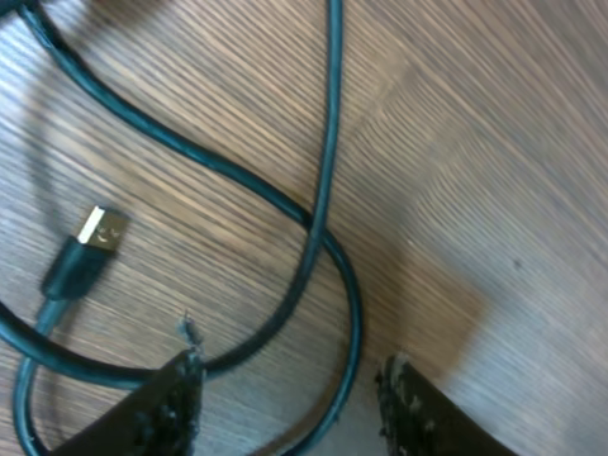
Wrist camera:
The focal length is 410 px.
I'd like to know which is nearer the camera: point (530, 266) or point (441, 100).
Of point (530, 266) and point (441, 100), the one in front from the camera's view is point (441, 100).
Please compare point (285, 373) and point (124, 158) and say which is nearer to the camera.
Looking at point (285, 373) and point (124, 158), what sits nearer the lens is point (124, 158).
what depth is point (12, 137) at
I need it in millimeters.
Seen from the camera, point (12, 137) lies at a depth of 121mm.
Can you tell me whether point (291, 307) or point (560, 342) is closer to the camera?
The nearer to the camera, of point (291, 307) and point (560, 342), is point (291, 307).
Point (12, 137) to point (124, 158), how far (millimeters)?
A straight line from point (12, 137) to point (124, 158) would be 32mm long.
